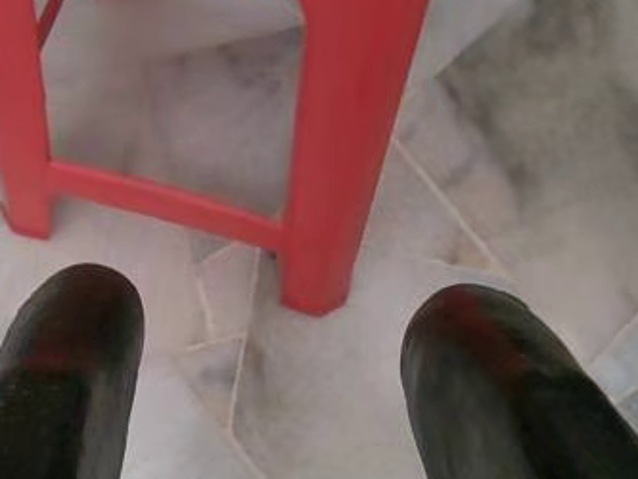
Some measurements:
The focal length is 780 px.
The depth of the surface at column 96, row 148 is 78.2 cm.
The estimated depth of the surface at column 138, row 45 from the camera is 84.5 cm.
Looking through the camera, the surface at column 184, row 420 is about 67.5 cm away.
